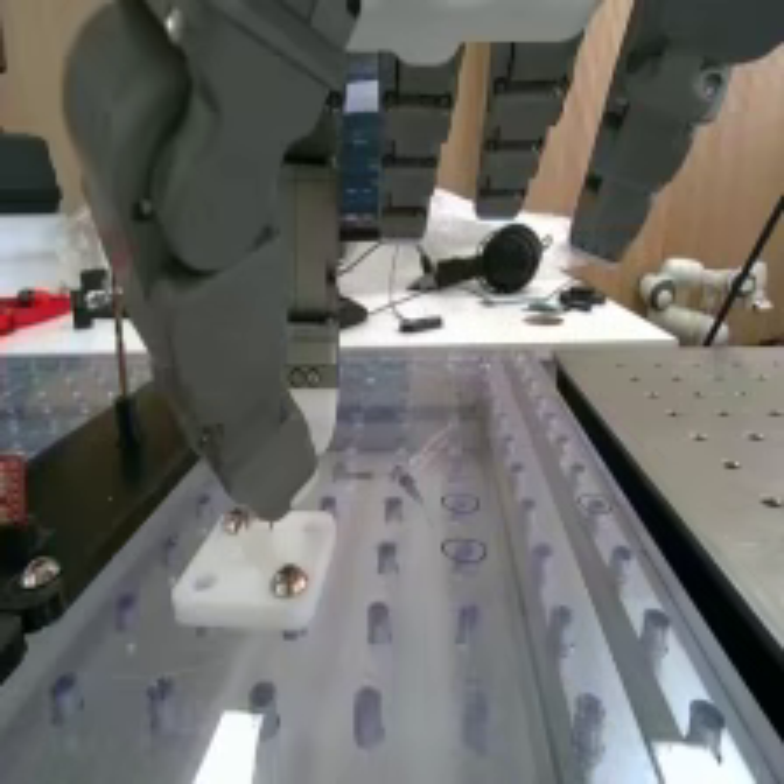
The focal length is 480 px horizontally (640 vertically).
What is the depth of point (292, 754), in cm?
9.9
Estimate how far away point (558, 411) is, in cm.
24.5
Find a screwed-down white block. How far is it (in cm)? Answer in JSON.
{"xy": [225, 600], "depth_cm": 12.7}
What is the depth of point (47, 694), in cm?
11.2
